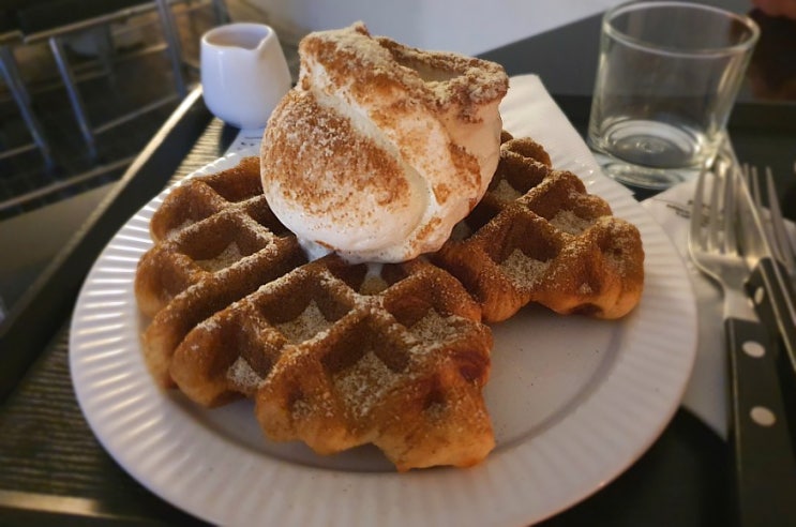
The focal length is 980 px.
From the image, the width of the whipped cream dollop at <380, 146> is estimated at 87 millimetres.
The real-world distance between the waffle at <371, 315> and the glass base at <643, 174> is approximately 202 millimetres.
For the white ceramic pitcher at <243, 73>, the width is 45 millimetres.
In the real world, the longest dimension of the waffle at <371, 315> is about 184 millimetres.
